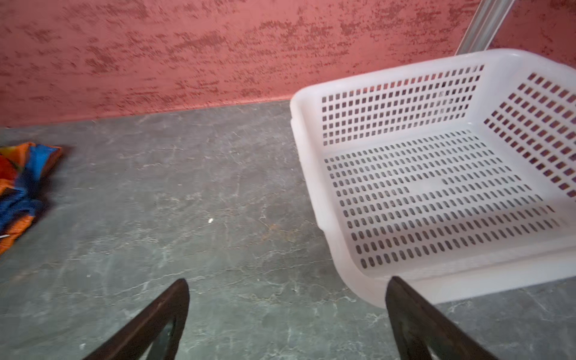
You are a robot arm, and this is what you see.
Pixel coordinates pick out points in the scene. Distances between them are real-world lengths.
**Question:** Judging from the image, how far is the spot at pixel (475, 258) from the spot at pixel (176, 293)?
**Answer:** Somewhere around 30.1 cm.

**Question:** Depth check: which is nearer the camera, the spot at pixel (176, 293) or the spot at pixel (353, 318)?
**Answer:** The spot at pixel (176, 293), it seems.

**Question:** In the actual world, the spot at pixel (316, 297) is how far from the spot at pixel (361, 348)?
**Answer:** 5.9 cm or so.

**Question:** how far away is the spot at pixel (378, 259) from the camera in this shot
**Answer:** Somewhere near 24.4 cm.

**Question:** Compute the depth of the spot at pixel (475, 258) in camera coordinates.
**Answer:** The spot at pixel (475, 258) sits about 22.7 cm away.

